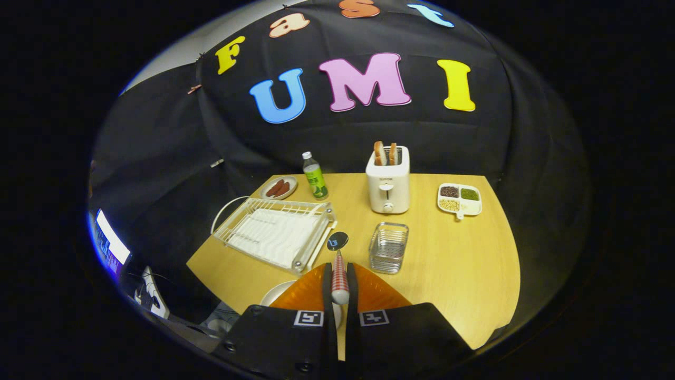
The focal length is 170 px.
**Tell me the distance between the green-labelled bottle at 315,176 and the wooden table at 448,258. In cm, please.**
They're about 50.1cm apart.

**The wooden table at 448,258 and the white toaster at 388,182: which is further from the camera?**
Probably the white toaster.

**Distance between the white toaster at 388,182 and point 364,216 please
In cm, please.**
Close to 15.1cm.

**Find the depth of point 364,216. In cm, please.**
The depth is 52.5cm.

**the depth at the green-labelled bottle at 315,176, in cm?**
59.1cm.

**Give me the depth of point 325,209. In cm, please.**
Point 325,209 sits about 48.9cm away.

